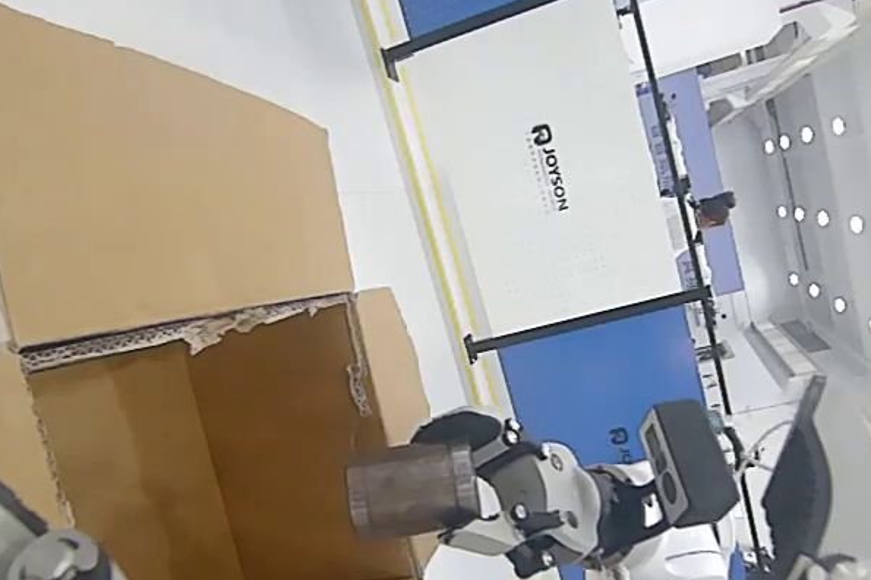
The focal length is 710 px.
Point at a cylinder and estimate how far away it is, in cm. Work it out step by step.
Position in the image: (413, 489)
Opposite edges: (349, 499), (476, 479)
Size in the image = √((476 - 349)² + (499 - 479)²) = 129 px
Physical size ≈ 7.0 cm
Depth = focal length · physical size / size in the image = 710 · 7.0 / 129 = 38.5 cm
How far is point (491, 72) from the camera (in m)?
3.026
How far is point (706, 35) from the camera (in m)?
5.811
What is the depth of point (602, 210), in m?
3.052
